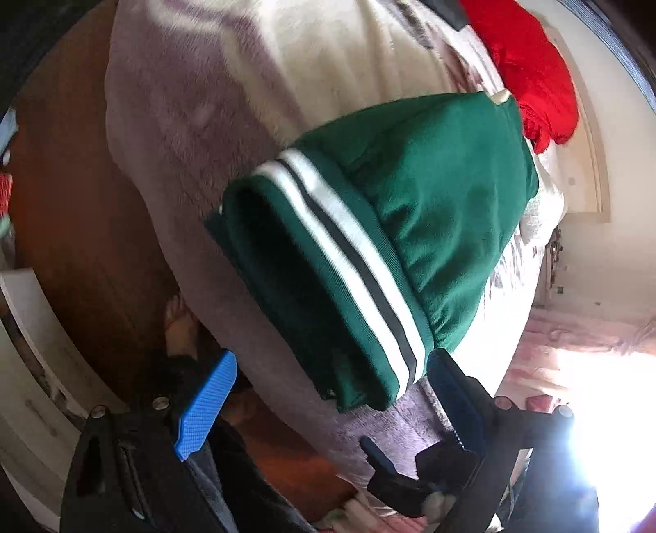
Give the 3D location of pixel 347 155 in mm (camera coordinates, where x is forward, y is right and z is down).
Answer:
(128, 10, -67)

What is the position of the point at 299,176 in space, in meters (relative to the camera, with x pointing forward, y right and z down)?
(0.115, -0.015, -0.049)

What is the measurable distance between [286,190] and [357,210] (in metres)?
0.039

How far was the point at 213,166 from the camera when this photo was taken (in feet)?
0.474

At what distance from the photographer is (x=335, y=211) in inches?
4.86

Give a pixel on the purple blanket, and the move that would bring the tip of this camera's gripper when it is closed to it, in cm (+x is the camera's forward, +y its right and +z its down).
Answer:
(172,135), offset (0.3, -11.4, -13.6)

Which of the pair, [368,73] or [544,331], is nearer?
[368,73]

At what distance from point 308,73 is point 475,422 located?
0.230m

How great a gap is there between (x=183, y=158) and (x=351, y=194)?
0.123 m

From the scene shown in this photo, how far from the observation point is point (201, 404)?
69 millimetres

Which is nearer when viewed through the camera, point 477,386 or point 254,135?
point 477,386

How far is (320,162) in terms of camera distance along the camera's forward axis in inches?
4.79

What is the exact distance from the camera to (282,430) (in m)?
0.703

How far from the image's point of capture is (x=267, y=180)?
0.358 ft

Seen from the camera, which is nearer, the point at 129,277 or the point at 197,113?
the point at 197,113

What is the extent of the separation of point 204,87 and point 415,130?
0.148m

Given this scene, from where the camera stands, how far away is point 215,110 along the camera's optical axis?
0.128 meters

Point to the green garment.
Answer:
(410, 230)

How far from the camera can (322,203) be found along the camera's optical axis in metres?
0.120
